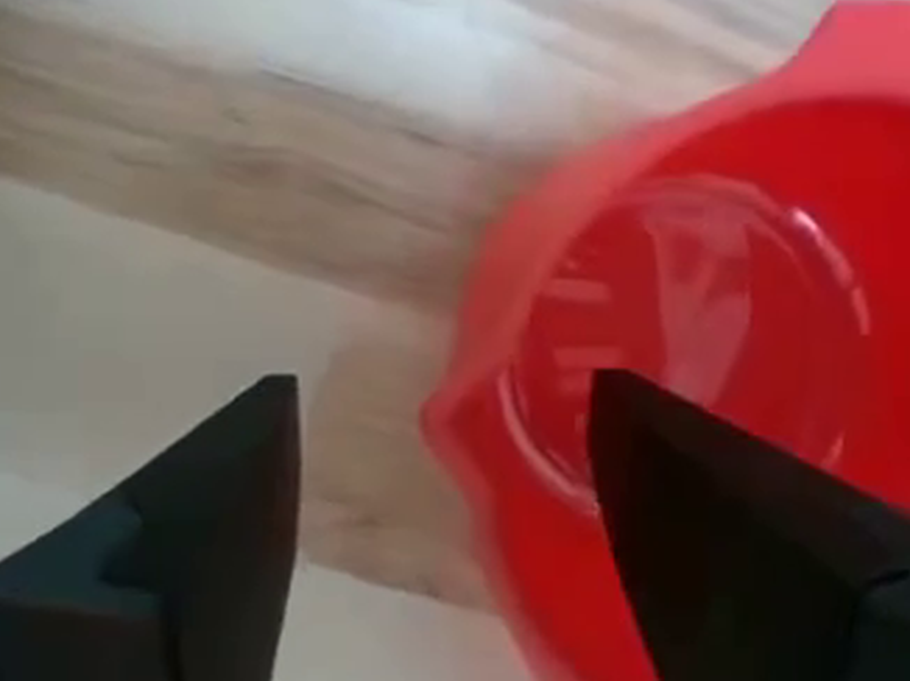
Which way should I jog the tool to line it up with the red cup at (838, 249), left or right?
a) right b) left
a

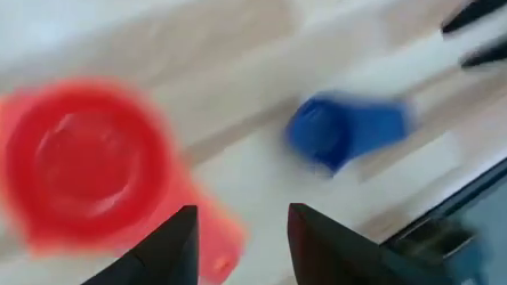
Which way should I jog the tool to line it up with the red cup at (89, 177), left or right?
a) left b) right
a

